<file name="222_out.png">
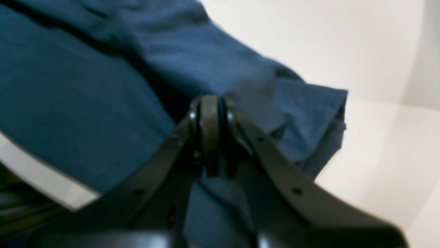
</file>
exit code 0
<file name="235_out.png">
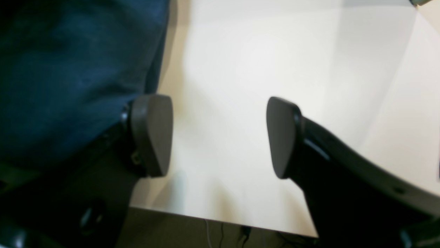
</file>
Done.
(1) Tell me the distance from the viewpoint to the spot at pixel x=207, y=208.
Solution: about 187 mm
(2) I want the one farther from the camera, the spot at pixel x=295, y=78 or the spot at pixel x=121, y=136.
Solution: the spot at pixel x=295, y=78
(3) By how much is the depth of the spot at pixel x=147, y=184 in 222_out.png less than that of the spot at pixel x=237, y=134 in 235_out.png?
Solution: 141 mm
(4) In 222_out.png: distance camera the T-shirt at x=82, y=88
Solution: about 179 mm
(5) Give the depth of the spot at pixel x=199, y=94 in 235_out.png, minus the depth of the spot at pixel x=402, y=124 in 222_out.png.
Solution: -43 mm
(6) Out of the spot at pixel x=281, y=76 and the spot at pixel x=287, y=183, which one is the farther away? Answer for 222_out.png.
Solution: the spot at pixel x=281, y=76
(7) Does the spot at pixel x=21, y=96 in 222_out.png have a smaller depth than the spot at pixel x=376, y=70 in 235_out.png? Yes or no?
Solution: yes
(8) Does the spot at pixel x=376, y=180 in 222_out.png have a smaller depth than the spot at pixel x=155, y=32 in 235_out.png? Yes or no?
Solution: no
